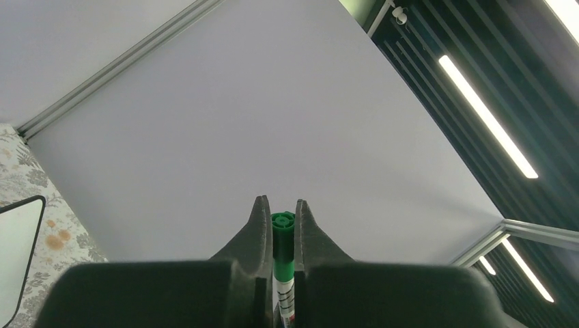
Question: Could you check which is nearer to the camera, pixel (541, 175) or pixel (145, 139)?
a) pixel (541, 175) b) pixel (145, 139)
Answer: b

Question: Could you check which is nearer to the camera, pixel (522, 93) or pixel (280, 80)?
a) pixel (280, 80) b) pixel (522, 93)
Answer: a

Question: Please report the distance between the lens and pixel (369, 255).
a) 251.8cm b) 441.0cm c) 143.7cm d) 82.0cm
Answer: d

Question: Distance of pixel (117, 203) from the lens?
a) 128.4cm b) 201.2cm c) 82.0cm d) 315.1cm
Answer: c

